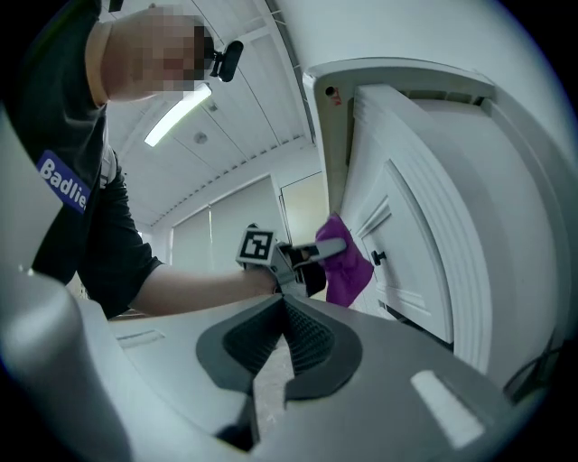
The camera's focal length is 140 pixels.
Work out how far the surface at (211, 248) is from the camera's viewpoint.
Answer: approximately 285.7 cm
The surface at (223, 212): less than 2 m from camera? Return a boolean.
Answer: false
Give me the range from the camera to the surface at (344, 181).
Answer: approximately 33.9 cm
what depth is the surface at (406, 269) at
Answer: approximately 15.9 cm
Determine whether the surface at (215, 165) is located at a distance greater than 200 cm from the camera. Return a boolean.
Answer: true
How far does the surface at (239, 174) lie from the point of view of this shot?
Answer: approximately 281.3 cm
